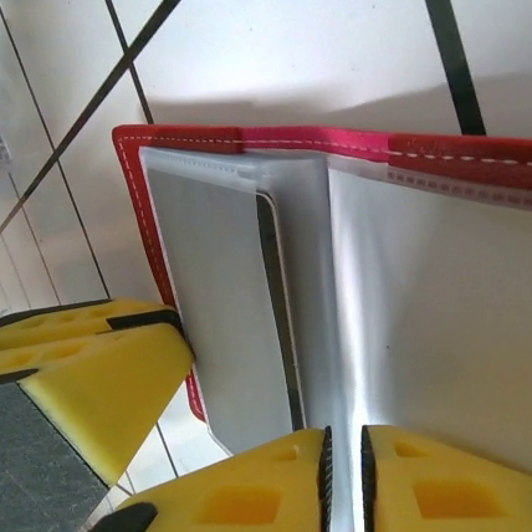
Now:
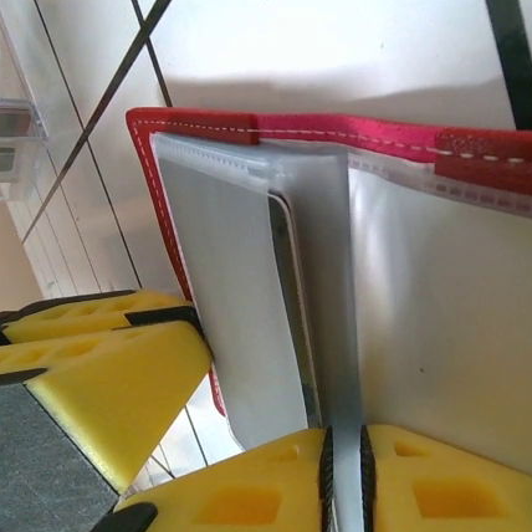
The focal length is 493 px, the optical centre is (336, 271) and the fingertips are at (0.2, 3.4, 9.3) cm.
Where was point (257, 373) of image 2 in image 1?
[241, 373]
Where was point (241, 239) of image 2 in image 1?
[229, 238]
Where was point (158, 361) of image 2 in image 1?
[146, 361]
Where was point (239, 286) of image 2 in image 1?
[227, 284]
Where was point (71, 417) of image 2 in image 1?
[63, 413]
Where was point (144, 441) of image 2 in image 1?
[135, 436]
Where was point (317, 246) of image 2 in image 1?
[300, 244]
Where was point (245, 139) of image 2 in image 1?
[231, 149]
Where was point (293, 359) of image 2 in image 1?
[279, 358]
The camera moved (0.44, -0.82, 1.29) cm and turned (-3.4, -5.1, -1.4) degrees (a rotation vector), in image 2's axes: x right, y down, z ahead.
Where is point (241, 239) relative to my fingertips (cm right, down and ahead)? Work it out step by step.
Match in image 1: (229, 238)
Lens distortion: small
Without the rotation = (229, 238) rotated by (3.4, 5.1, 1.4) degrees = (275, 207)
Disparity in x = 275 - 241 = 34 px
Pixels from centre = 275 - 336 = -61 px
Depth = (focal length × move right - pixels from centre × move ahead) / disparity = (493 × 0.44 - (-61) × 1.29) / 34 = (216.92 - (-78.69)) / 34 = 295.61 / 34 = 8.7 cm
Right of the camera = (x - centre x) × depth / focal length = (241 - 336) × 8.7 / 493 = -1.7 cm
Down from the camera = (y - centre y) × depth / focal length = (239 - 271) × 8.7 / 493 = -0.6 cm
From the fingertips = (right, down, depth) - fingertips = (-1.7, -0.6, 8.7) - (0.2, 3.4, 9.3) = (-1.9, -4.0, -0.6) cm
Between the fingers? no
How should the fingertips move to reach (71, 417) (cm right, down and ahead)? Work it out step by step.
Match in image 1: (63, 413)
Lens distortion: small
Without the rotation = (63, 413) rotated by (3.4, 5.1, 1.4) degrees = (118, 371)
Disparity in x = 118 - 71 = 47 px
Pixels from centre = 118 - 336 = -218 px
Depth = (focal length × move right - pixels from centre × move ahead) / disparity = (493 × 0.44 - (-218) × 1.29) / 47 = (216.92 - (-281.22)) / 47 = 498.14 / 47 = 10.6 cm
Right of the camera = (x - centre x) × depth / focal length = (71 - 336) × 10.6 / 493 = -5.7 cm
Down from the camera = (y - centre y) × depth / focal length = (417 - 271) × 10.6 / 493 = 3.1 cm
From the fingertips = (right, down, depth) - fingertips = (-5.7, 3.1, 10.6) - (0.2, 3.4, 9.3) = (-5.9, -0.3, 1.3) cm
Between the fingers? no
